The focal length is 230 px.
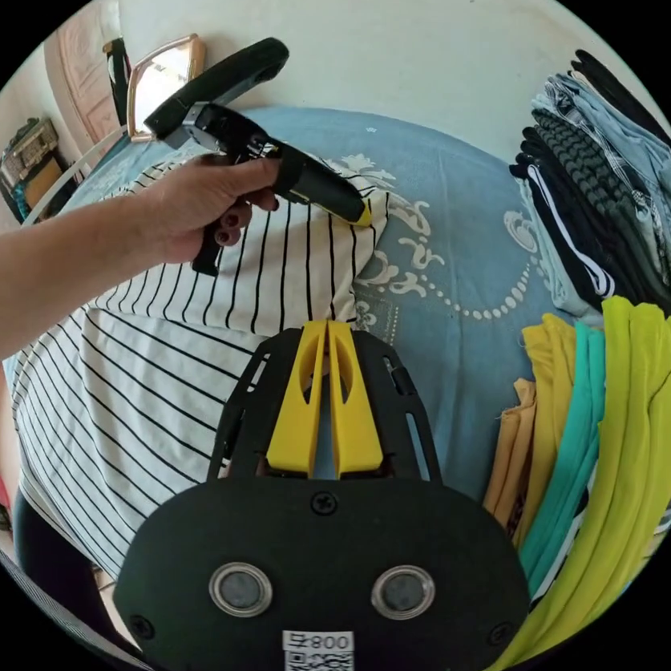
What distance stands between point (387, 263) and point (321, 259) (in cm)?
7.7

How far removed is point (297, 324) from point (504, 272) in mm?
289

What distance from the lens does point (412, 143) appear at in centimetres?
37.3

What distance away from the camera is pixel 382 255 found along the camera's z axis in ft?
0.841

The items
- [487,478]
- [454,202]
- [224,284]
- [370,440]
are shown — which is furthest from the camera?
[454,202]

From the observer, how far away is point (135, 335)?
0.652 feet

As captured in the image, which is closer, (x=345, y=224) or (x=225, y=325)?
(x=225, y=325)

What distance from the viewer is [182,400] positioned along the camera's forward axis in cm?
17.9

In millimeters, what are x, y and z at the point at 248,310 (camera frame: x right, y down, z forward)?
(-87, -25, 215)

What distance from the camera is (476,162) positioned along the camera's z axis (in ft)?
1.223

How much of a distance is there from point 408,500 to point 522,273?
1.181 feet

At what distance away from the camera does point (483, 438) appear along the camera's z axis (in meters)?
0.180

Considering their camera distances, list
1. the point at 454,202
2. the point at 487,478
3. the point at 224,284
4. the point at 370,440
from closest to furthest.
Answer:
the point at 370,440 → the point at 487,478 → the point at 224,284 → the point at 454,202

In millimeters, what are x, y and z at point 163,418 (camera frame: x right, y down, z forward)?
(-165, 82, 170)

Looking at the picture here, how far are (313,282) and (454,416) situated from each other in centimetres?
19.2

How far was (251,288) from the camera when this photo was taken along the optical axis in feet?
0.739

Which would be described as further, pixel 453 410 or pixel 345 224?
pixel 345 224

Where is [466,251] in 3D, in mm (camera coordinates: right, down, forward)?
(180, -113, 266)

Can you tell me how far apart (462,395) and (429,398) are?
0.119 ft

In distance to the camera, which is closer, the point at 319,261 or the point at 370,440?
the point at 370,440

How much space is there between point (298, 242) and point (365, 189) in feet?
0.463

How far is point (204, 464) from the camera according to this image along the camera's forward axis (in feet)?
0.513

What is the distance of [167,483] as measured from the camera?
145 millimetres
